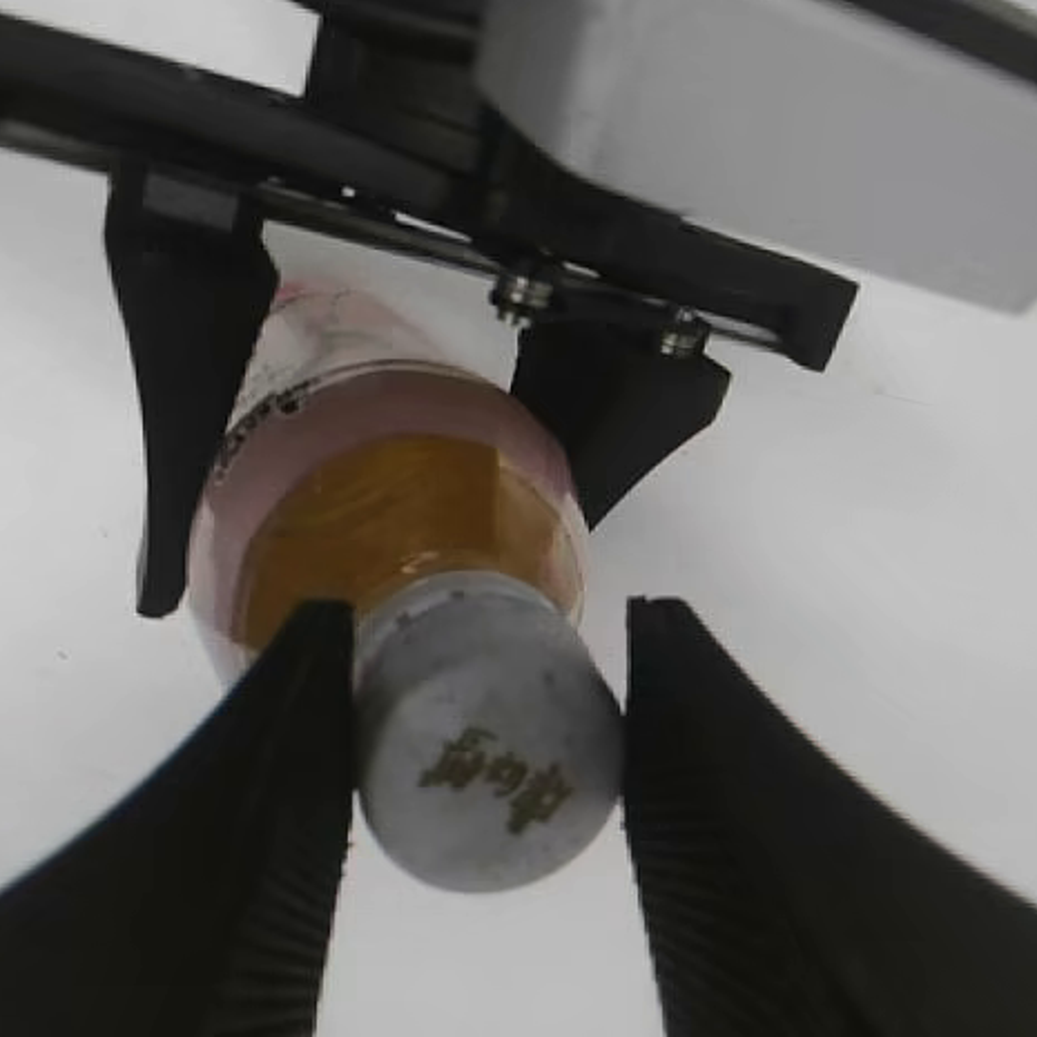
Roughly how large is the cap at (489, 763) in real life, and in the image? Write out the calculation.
Real size ≈ 3.3 cm
Endpoints: (489, 572), (489, 890)
Apparent size = 890 - 572 = 318 px
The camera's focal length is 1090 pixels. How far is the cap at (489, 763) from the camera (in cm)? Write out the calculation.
Depth = focal length * real size / apparent size = 1090 * 3.3 / 318 = 11.3 cm
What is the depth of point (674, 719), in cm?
9.3
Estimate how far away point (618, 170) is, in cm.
9.8
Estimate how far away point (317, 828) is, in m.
0.10
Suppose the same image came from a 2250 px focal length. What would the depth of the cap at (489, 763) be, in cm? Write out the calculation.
Depth = focal length * real size / apparent size = 2250 * 3.3 / 318 = 23.3 cm
